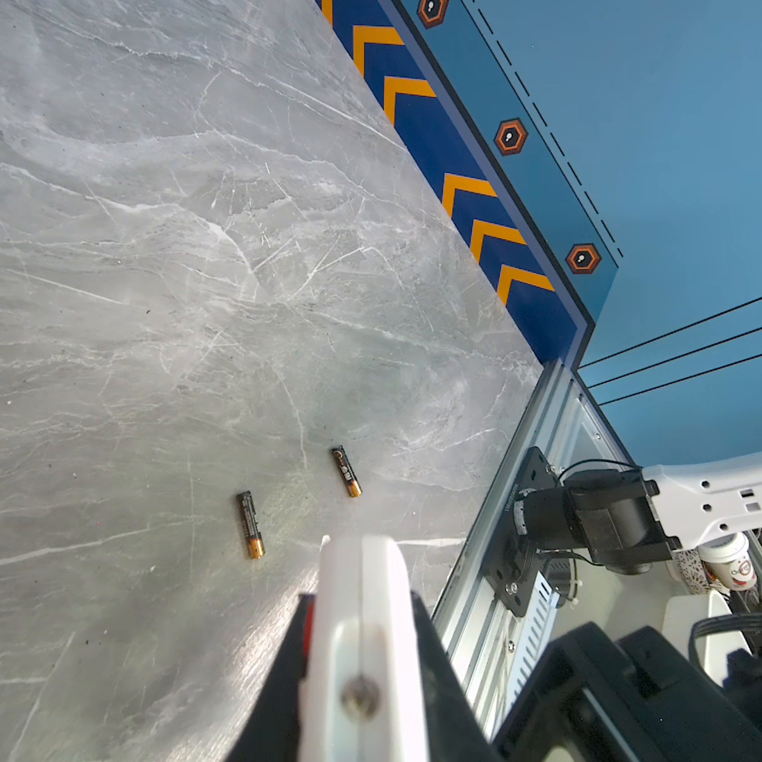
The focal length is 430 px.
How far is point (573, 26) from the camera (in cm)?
52.1
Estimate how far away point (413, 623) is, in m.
0.072
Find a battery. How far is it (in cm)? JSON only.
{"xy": [335, 451], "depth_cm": 37.3}
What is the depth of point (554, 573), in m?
0.510
